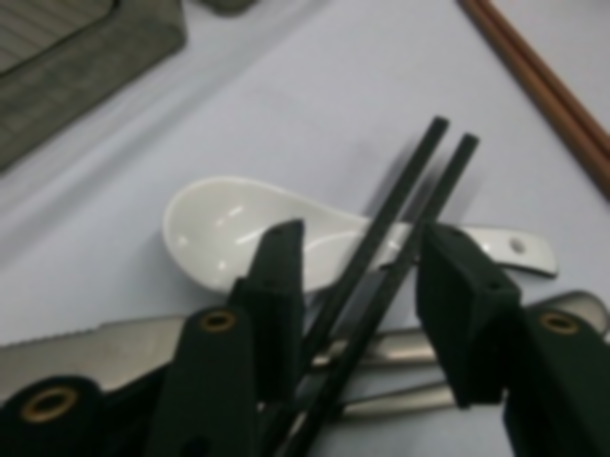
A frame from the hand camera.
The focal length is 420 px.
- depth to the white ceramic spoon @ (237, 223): 0.134 m.
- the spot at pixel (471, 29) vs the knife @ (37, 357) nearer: The knife @ (37, 357).
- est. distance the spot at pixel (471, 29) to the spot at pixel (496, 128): 0.078 m.
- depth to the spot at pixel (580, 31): 0.233 m.
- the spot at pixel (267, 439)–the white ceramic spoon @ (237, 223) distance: 0.063 m.
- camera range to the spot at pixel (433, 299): 0.083 m.
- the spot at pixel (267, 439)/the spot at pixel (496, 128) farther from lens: The spot at pixel (496, 128).
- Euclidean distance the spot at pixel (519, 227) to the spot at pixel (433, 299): 0.095 m.
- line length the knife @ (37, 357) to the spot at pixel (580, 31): 0.305 m.
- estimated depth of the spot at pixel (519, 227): 0.157 m.
